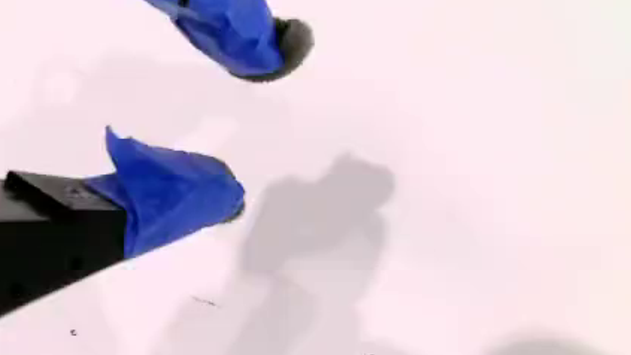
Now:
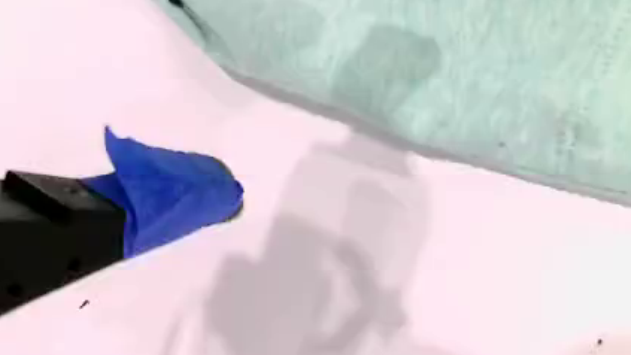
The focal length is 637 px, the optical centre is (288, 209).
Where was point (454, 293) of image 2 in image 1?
out of view
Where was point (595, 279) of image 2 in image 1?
out of view
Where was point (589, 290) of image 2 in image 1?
out of view
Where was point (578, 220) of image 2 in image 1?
out of view
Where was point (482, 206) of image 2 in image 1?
out of view
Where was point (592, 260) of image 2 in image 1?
out of view
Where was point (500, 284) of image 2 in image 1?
out of view
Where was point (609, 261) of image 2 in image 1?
out of view
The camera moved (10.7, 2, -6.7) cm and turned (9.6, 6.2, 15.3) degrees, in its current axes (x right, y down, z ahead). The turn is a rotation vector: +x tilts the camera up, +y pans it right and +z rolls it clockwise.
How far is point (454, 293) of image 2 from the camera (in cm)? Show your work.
Match in image 1: out of view, so can't triangulate
Depth ≈ 15.6 cm
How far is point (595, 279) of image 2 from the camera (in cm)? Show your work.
Match in image 1: out of view, so can't triangulate
Depth ≈ 14.0 cm
